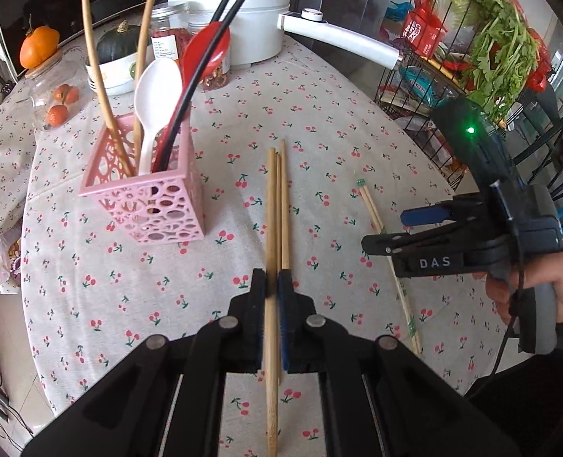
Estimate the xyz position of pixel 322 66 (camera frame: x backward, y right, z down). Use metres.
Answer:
(-0.373, 0.083, -0.313)

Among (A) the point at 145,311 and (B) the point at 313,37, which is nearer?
(A) the point at 145,311

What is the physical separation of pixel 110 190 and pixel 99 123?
10.01 inches

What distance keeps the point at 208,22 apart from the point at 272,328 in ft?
1.106

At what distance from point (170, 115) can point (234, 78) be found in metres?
0.247

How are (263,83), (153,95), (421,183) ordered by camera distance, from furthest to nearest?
(263,83) > (421,183) > (153,95)

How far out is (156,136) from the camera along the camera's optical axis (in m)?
0.142

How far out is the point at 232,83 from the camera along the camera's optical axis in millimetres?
314

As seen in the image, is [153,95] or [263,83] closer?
[153,95]

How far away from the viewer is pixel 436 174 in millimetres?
283

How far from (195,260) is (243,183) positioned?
0.094 m

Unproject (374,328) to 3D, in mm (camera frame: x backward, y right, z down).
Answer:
(-189, 85, 92)

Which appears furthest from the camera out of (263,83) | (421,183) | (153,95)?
(263,83)

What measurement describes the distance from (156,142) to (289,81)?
28.3 cm

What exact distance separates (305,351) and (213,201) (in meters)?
0.185

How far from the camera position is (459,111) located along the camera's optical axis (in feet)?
0.299

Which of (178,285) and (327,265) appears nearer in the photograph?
(178,285)

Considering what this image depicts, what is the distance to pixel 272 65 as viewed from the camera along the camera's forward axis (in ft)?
1.159

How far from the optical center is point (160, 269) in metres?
0.189

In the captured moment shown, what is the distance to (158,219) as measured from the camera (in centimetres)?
16.2

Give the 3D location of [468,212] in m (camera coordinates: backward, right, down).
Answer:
(-0.162, 0.170, -0.011)

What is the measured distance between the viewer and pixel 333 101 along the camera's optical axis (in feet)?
1.069

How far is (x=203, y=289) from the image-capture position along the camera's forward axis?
188 millimetres
